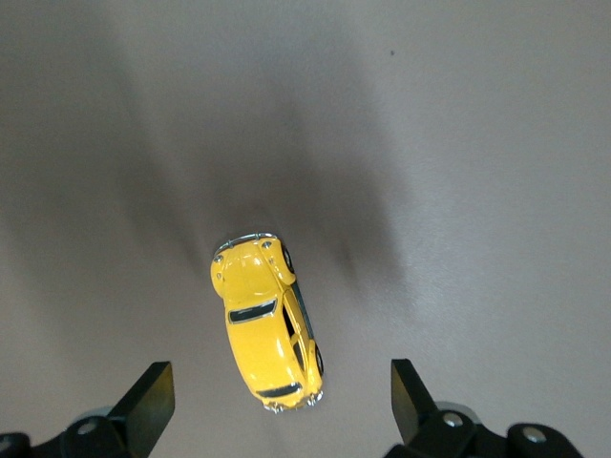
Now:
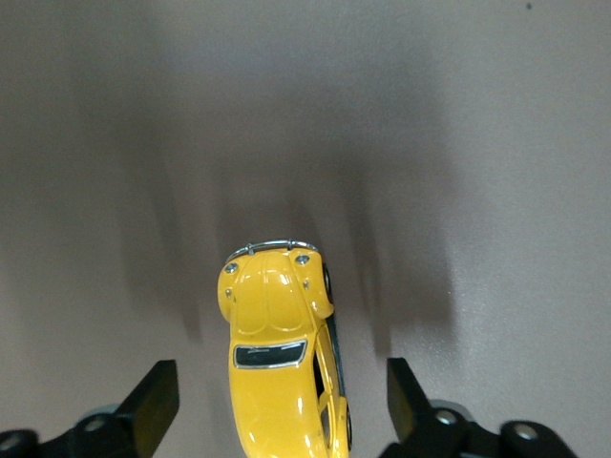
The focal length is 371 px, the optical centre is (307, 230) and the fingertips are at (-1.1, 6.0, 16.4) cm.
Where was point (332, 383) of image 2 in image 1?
[300, 327]
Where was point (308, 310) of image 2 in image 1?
[275, 278]
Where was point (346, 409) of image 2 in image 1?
[315, 347]
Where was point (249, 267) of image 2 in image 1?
[231, 256]
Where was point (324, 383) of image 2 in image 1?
[294, 327]
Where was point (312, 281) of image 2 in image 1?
[275, 258]
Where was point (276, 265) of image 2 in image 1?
[249, 252]
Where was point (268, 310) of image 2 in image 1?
[248, 283]
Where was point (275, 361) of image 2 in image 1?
[256, 315]
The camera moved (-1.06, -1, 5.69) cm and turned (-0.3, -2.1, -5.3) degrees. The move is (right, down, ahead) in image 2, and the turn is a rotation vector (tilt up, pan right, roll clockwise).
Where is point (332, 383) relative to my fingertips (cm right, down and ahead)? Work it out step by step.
Same point in image 1: (300, 327)
Lens distortion: small
Without the rotation = (300, 327) rotated by (0.3, 2.1, 5.3) degrees = (305, 324)
Shift in y = 324 - 383 = -59 px
Pixels from centre = 324 - 230 = 94 px
Depth = (focal length * move down - pixels from centre * move ahead) / shift = (371 * (-1) - 94 * 5.69) / (-59) = (-371 - 534.86) / (-59) = -905.86 / (-59) = 15.4 cm
Right of the camera = (x - centre x) * depth / focal length = (332 - 307) * 15.4 / 371 = 1.0 cm
Down from the camera = (y - centre y) * depth / focal length = (383 - 230) * 15.4 / 371 = 6.4 cm
From the fingertips = (right, down, depth) - fingertips = (1.0, 6.4, 15.4) - (-1.1, 6.0, 16.4) = (2.1, 0.4, -1.0) cm
Would the fingertips close on that exact spot? maybe
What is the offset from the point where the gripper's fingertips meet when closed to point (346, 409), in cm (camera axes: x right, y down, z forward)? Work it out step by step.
Same point in image 1: (315, 347)
Lens distortion: small
Without the rotation = (315, 347) rotated by (0.3, 2.1, 5.3) degrees = (318, 346)
Shift in y = 346 - 409 = -63 px
Pixels from centre = 346 - 230 = 116 px
Depth = (focal length * move down - pixels from centre * move ahead) / shift = (371 * (-1) - 116 * 5.69) / (-63) = (-371 - 660.04) / (-63) = -1031.04 / (-63) = 16.4 cm
Right of the camera = (x - centre x) * depth / focal length = (346 - 307) * 16.4 / 371 = 1.7 cm
Down from the camera = (y - centre y) * depth / focal length = (409 - 230) * 16.4 / 371 = 7.9 cm
From the fingertips = (right, down, depth) - fingertips = (1.7, 7.9, 16.4) - (-1.1, 6.0, 16.4) = (2.8, 1.9, 0.0) cm
Would the fingertips close on that exact spot? no
